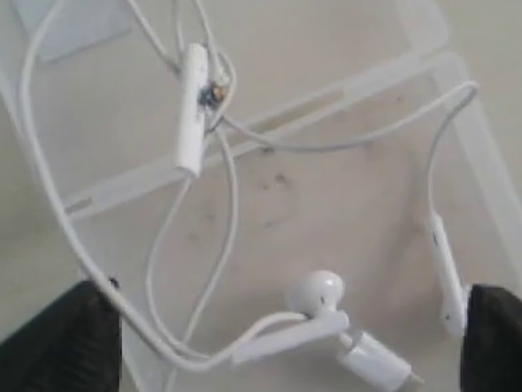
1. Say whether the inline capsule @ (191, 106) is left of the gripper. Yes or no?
yes
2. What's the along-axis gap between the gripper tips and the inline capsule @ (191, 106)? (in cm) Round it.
5
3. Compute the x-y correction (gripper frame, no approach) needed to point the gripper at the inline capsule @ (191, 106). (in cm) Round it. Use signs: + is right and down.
(-3, -3)
